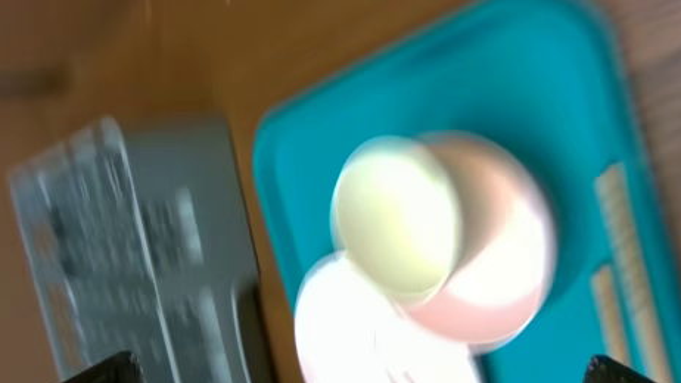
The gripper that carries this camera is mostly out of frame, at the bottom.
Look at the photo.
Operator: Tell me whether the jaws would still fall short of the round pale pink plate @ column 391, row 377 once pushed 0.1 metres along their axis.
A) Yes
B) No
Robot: A)
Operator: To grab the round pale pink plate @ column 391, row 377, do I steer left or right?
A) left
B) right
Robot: B)
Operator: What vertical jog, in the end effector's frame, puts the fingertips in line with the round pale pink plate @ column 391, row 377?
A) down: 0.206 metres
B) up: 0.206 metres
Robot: A)
